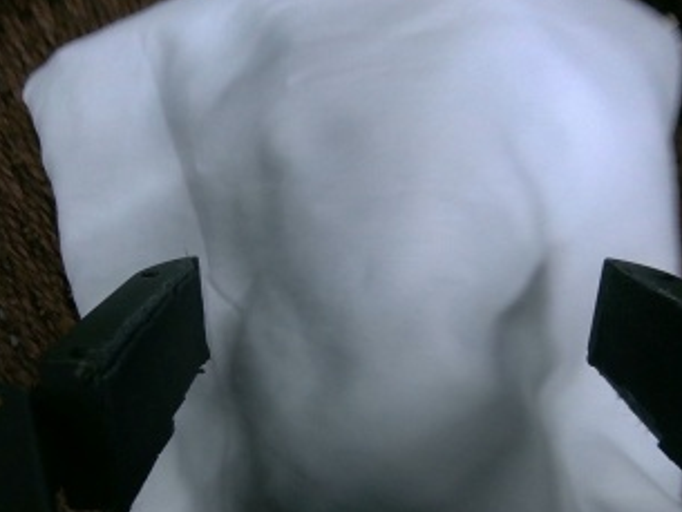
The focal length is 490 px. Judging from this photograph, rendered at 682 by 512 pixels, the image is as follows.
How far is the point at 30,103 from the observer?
17.6 cm

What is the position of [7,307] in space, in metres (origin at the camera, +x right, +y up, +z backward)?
(-0.115, -0.018, -0.170)

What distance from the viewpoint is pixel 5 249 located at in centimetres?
17.3

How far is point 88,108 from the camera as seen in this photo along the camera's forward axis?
171mm

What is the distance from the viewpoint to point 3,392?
0.06 m

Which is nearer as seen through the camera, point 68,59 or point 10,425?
point 10,425

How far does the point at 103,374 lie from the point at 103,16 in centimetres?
16.6

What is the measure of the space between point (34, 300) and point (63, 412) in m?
0.13

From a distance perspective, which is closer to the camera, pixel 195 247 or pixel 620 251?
pixel 620 251

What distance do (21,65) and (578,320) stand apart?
20.9 centimetres

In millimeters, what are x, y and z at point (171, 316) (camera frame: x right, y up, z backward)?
(-29, -10, -83)

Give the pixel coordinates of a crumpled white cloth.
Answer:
(385, 229)

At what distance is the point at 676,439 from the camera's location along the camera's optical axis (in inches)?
2.85

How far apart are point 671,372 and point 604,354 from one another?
0.053 ft

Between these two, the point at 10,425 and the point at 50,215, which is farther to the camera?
the point at 50,215

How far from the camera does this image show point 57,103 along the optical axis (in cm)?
17.2

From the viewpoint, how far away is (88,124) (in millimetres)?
170

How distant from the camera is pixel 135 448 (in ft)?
0.23
